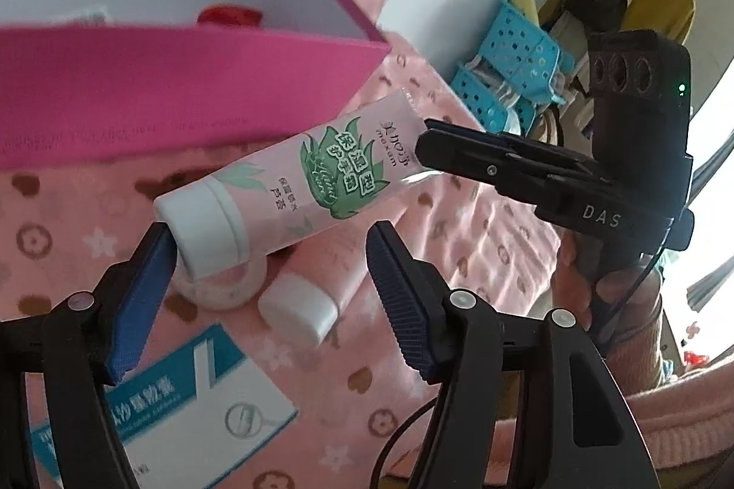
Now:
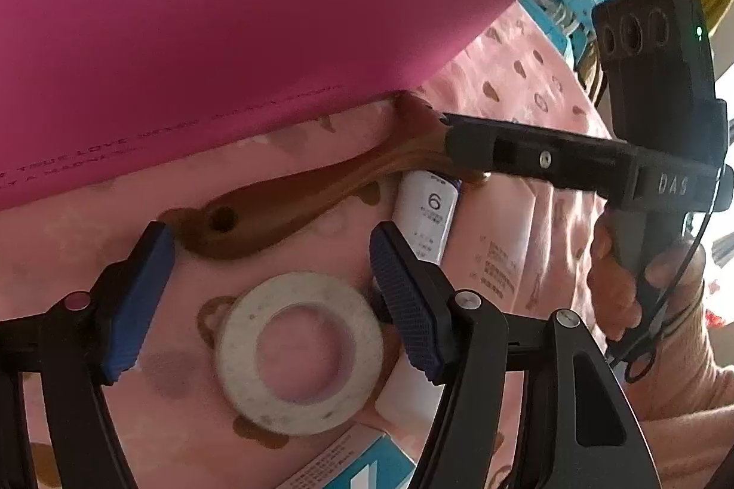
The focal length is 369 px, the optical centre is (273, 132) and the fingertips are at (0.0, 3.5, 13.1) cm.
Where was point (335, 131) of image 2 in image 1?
[248, 153]
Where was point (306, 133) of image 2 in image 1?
[229, 152]
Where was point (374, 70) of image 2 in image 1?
[280, 120]
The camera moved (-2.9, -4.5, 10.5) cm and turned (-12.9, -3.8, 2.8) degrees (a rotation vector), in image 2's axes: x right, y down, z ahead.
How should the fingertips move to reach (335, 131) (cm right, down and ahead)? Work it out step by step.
Match in image 1: (248, 153)
Lens distortion: small
Without the rotation = (248, 153) rotated by (12.9, 3.8, -2.8) degrees = (271, 70)
Shift in x = 271 - 335 = -64 px
Pixels from centre = 271 - 273 = -2 px
Depth = (focal length × move right - pixels from centre × move ahead) / shift = (369 × (-2.9) - (-2) × 10.5) / (-64) = (-1070.1 - (-21)) / (-64) = -1049.1 / (-64) = 16.4 cm
Right of the camera = (x - centre x) × depth / focal length = (335 - 273) × 16.4 / 369 = 2.8 cm
Down from the camera = (y - centre y) × depth / focal length = (131 - 132) × 16.4 / 369 = 0.0 cm
Offset = (right, down, depth) - fingertips = (2.8, 0.0, 16.4) - (0.0, 3.5, 13.1) = (2.8, -3.5, 3.3) cm
Between the fingers? no
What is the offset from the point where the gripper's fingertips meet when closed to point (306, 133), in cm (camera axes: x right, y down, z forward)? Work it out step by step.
Match in image 1: (229, 152)
Lens distortion: small
Without the rotation = (229, 152) rotated by (12.9, 3.8, -2.8) degrees = (252, 70)
Shift in y = 70 - 133 = -63 px
Pixels from centre = 70 - 132 = -62 px
Depth = (focal length × move down - pixels from centre × move ahead) / shift = (369 × (-4.5) - (-62) × 10.5) / (-63) = (-1660.5 - (-651)) / (-63) = -1009.5 / (-63) = 16.0 cm
Right of the camera = (x - centre x) × depth / focal length = (306 - 273) × 16.0 / 369 = 1.4 cm
Down from the camera = (y - centre y) × depth / focal length = (133 - 132) × 16.0 / 369 = 0.0 cm
Offset = (right, down, depth) - fingertips = (1.4, 0.0, 16.0) - (0.0, 3.5, 13.1) = (1.4, -3.5, 2.9) cm
Between the fingers? no
